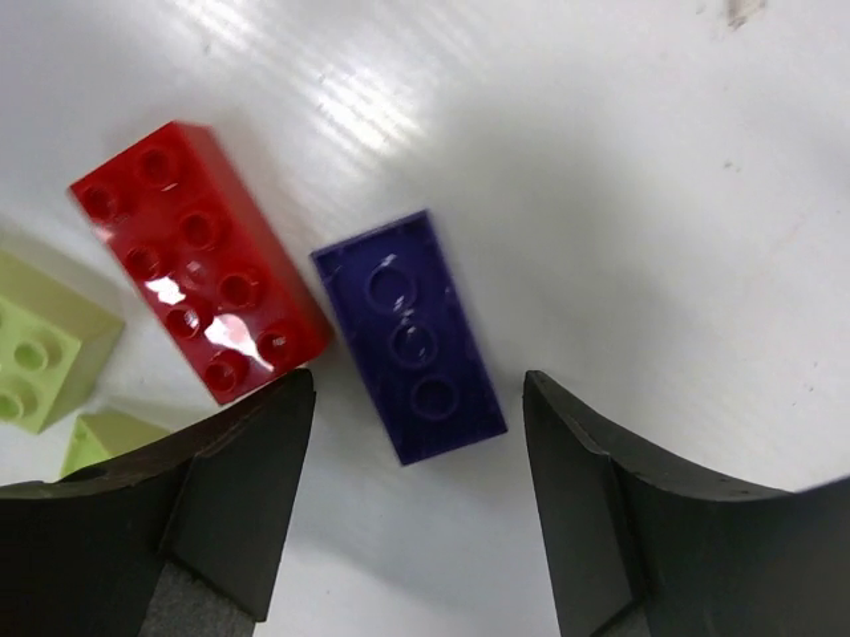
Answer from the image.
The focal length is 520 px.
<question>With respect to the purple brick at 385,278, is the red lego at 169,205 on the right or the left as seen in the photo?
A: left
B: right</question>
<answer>A: left</answer>
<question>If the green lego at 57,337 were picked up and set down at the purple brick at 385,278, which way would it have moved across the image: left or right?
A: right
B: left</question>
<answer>A: right</answer>
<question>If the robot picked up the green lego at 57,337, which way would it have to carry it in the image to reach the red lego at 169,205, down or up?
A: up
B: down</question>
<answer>A: up</answer>
